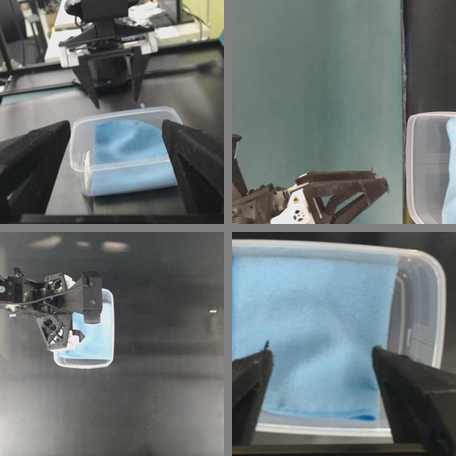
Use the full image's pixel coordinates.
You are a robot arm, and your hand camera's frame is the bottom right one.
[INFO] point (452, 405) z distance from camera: 9.3 centimetres
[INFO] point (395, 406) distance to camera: 13.7 centimetres
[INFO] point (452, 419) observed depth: 9.2 centimetres
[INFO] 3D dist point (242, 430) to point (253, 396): 1.8 centimetres
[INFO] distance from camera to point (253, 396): 13.5 centimetres
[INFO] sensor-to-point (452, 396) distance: 9.5 centimetres
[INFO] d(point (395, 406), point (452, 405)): 4.6 centimetres
